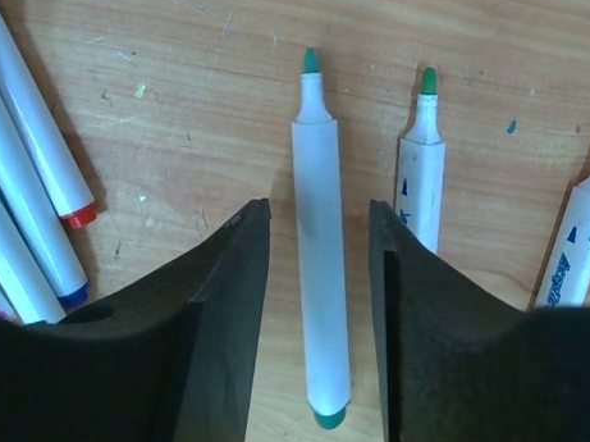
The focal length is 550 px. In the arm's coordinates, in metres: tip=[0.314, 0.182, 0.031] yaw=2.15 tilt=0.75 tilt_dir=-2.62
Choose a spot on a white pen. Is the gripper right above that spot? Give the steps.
White pen: pixel (316, 176)
Going straight down, the gripper lands at: (318, 212)
Offset right in the picture ≈ 0.000 m
Offset up in the picture ≈ 0.011 m
Picture right, in the arm's axes = (cos(yaw), sin(yaw)) = (cos(2.15), sin(2.15)) = (-0.547, 0.837)
Picture up, in the arm's axes = (-sin(yaw), cos(yaw)) = (-0.837, -0.547)
Move = offset right × picture right + offset up × picture up = 0.000 × (-0.547, 0.837) + 0.011 × (-0.837, -0.547) = (-0.009, -0.006) m
New position = tip + move = (0.314, 0.182) + (-0.009, -0.006) = (0.305, 0.176) m
Distance to move = √((-0.009)² + (-0.006)²) = 0.011 m
Lined up (within 0.02 m)? 0.011 < 0.02, so yes
